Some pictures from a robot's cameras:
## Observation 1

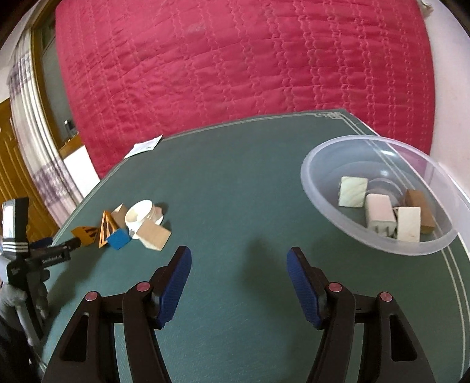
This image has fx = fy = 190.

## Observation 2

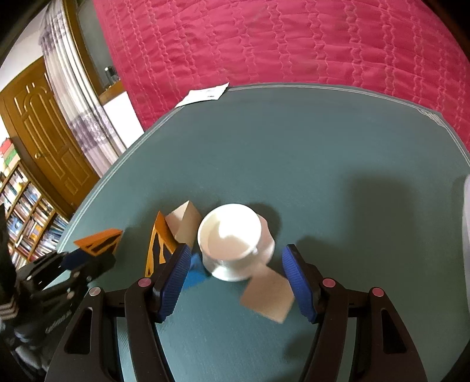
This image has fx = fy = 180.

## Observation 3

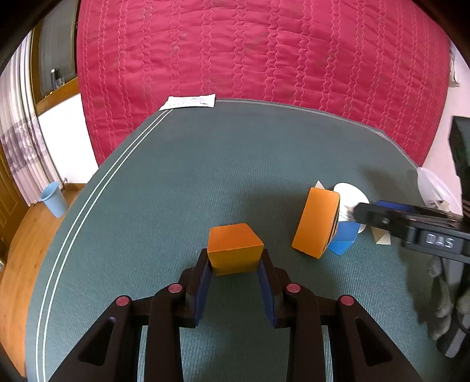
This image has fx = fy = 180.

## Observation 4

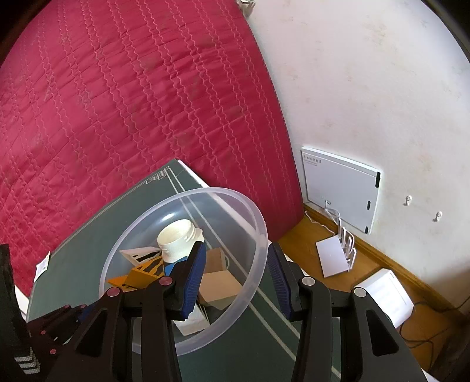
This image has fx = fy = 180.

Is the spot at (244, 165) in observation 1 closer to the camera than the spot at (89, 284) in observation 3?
No.
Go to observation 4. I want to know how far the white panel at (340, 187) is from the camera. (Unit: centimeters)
68.6 cm.
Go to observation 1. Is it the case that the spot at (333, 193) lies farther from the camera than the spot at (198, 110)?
No.
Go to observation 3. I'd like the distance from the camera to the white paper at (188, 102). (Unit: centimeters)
42.3 cm.
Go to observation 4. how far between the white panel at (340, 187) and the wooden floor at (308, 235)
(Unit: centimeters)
38.7 cm.
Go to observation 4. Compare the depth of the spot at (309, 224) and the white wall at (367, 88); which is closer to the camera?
The white wall at (367, 88).
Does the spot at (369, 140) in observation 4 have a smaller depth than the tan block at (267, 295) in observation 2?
No.
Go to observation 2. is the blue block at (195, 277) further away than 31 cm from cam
No.
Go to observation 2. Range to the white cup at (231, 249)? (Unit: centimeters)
12.5 cm.
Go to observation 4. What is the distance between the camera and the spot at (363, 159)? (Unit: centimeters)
52.3 cm.
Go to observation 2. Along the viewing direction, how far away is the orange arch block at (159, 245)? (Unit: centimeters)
12.6 cm.
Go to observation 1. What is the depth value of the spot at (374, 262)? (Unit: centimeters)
12.8 cm.
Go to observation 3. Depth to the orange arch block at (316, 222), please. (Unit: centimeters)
14.3 cm.
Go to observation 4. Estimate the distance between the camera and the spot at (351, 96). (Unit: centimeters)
42.2 cm.
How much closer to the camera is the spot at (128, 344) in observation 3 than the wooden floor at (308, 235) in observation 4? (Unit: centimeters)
92.9 cm.
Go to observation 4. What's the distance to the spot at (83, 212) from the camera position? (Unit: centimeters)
47.1 cm.
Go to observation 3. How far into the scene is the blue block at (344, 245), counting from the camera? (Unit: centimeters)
14.0 cm.
